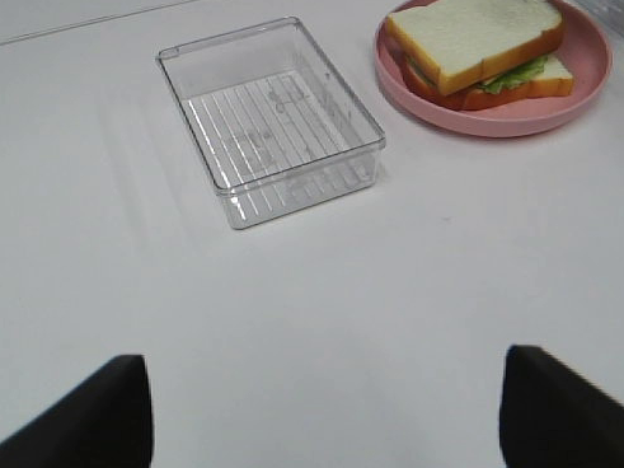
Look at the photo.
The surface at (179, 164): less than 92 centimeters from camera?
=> Yes
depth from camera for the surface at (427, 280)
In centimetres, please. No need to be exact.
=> About 44 centimeters
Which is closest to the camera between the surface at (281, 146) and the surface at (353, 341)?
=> The surface at (353, 341)
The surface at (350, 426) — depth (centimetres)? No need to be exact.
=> About 37 centimeters
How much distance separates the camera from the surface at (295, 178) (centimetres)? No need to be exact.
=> About 46 centimeters
